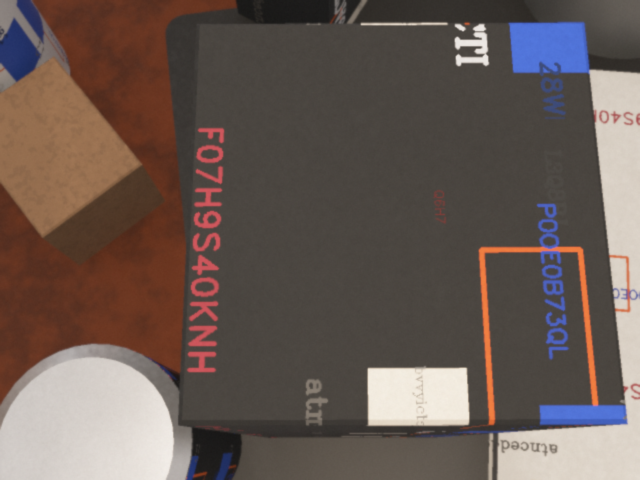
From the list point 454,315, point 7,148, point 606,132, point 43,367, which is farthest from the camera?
point 606,132

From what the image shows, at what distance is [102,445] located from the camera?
0.624 ft

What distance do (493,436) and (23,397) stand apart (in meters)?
0.200

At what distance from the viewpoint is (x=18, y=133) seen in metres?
0.306

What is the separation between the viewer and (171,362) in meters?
0.330

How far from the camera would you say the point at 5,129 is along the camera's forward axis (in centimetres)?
30.7

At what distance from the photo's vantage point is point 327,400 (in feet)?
0.393

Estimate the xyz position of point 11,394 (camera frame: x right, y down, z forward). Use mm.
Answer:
(-81, 41, 196)

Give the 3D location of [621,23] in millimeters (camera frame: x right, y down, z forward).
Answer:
(137, -98, 340)

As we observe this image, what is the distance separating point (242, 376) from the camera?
0.121m

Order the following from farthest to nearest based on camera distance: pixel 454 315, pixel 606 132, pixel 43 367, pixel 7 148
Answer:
pixel 606 132 > pixel 7 148 > pixel 43 367 > pixel 454 315

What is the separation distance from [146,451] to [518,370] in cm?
10.8

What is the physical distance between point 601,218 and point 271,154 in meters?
0.058

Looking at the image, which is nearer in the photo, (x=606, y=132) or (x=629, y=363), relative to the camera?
(x=629, y=363)

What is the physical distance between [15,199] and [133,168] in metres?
0.048

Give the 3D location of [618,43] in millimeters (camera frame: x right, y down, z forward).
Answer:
(142, -93, 354)

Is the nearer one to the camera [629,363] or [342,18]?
[629,363]

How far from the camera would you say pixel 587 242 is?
126mm

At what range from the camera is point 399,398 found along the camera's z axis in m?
0.120

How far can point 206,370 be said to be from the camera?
12.1 cm

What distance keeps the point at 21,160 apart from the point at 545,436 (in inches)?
9.45

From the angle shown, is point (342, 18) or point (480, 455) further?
point (342, 18)
